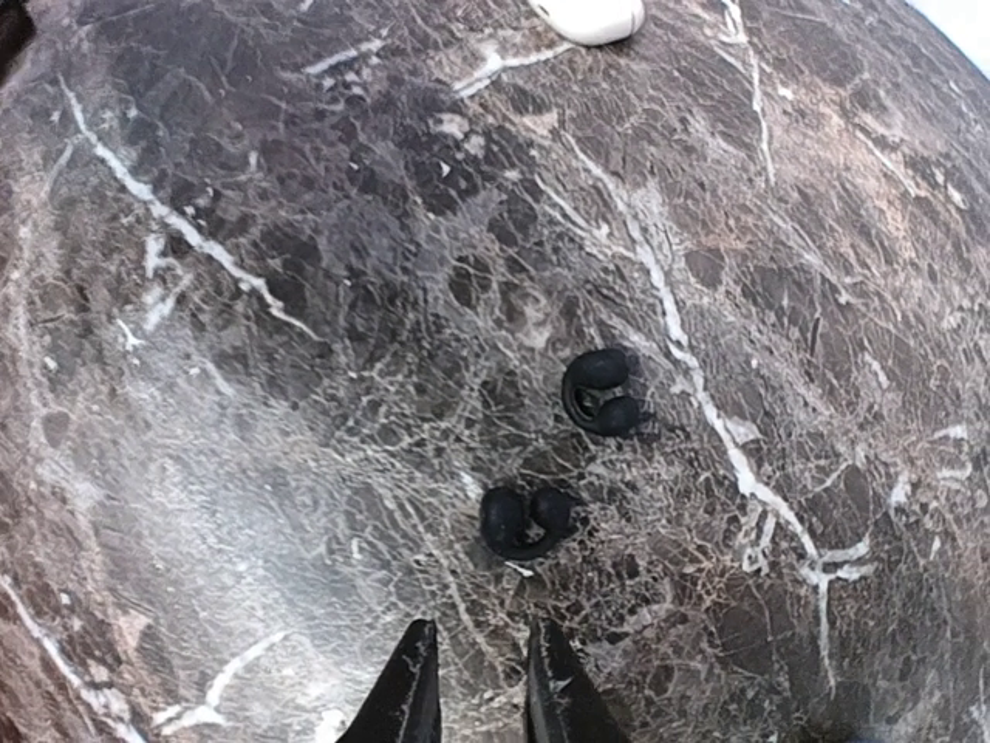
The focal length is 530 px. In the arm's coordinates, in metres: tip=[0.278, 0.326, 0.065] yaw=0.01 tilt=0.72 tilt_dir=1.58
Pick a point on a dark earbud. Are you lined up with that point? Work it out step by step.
Dark earbud: pixel (596, 372)
Where the gripper would land if it went straight down: (482, 600)
Gap right in the image ≈ 0.034 m
Gap up in the image ≈ 0.066 m
Image right, in the arm's axes = (cos(yaw), sin(yaw)) = (cos(0.01), sin(0.01)) = (1.000, 0.010)
Image up, in the arm's axes = (-sin(yaw), cos(yaw)) = (-0.010, 1.000)
Move = gap right · image right + gap up · image up = 0.034 · (1.000, 0.010) + 0.066 · (-0.010, 1.000) = (0.033, 0.066) m
Goal = tip + move = (0.278, 0.326) + (0.033, 0.066) = (0.311, 0.392) m
Length of the move = √(0.033² + 0.066²) = 0.074 m
Lined up (within 0.02 m)? 0.074 ≥ 0.02, so no
